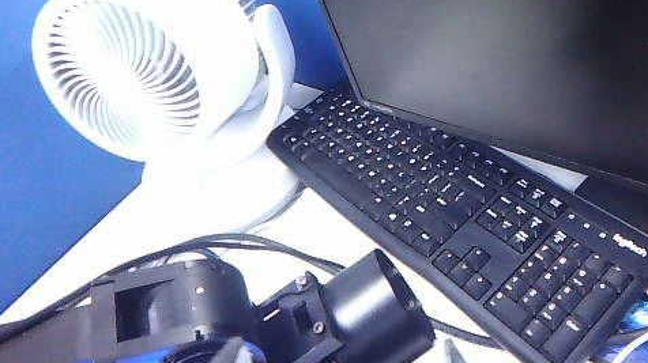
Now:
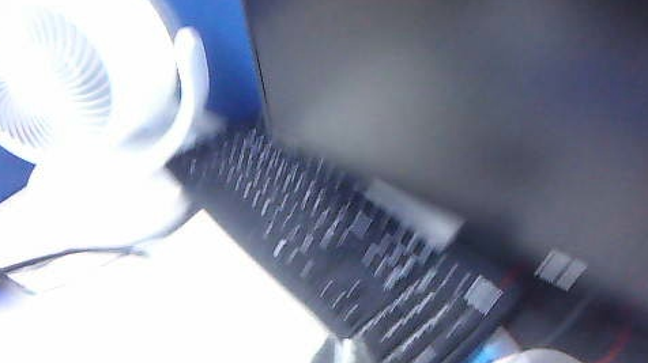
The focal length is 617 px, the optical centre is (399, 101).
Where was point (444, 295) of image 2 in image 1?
[578, 260]
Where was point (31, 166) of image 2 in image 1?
[142, 164]
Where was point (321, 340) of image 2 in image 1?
[450, 316]
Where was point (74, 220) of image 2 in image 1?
[188, 213]
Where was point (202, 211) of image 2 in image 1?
[309, 189]
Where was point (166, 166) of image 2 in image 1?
[267, 146]
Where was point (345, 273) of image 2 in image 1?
[463, 242]
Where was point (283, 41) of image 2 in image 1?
[358, 2]
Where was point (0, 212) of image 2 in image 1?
[120, 212]
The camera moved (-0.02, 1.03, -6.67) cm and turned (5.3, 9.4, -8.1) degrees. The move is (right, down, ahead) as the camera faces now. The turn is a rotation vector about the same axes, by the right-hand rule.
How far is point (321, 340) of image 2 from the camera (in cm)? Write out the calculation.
In image 1: (450, 316)
Lens distortion: small
With the camera's turn undone = (450, 316) rotated by (-5.3, -9.4, 8.1) degrees = (312, 381)
Shift in y = 381 - 340 = 41 px
Pixels from centre = 381 - 101 = 280 px
Depth = (focal length * move down - pixels from centre * move ahead) / shift = (617 * 1.03 - 280 * (-6.67)) / 41 = (635.51 - (-1867.6)) / 41 = 2503.11 / 41 = 61.1 cm
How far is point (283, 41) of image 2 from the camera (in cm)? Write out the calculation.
In image 1: (358, 2)
Lens distortion: small
With the camera's turn undone = (358, 2) rotated by (-5.3, -9.4, 8.1) degrees = (266, 46)
Shift in x = 266 - 283 = -17 px
Pixels from centre = 266 - 399 = -133 px
Depth = (focal length * move right - pixels from centre * move ahead) / shift = (617 * (-0.02) - (-133) * (-6.67)) / (-17) = (-12.34 - 887.11) / (-17) = -899.45 / (-17) = 52.9 cm
